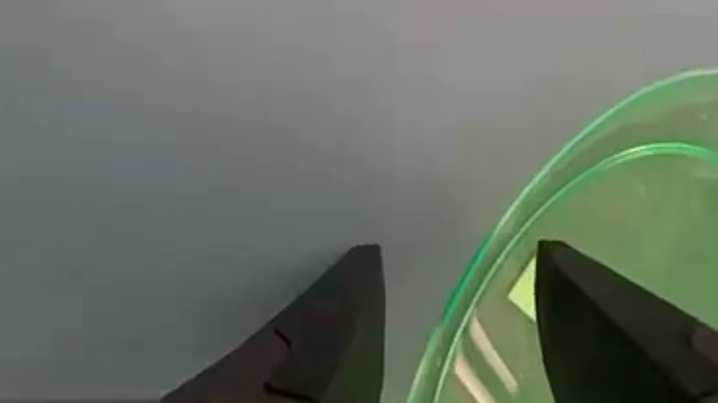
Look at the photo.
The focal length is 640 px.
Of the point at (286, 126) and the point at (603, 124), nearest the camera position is the point at (286, 126).
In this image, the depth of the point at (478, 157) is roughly 0.117 m.
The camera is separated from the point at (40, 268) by 0.086 m.
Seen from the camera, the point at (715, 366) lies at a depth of 0.062 m.
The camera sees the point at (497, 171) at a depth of 0.119 m.
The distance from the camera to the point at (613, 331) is 0.073 m.
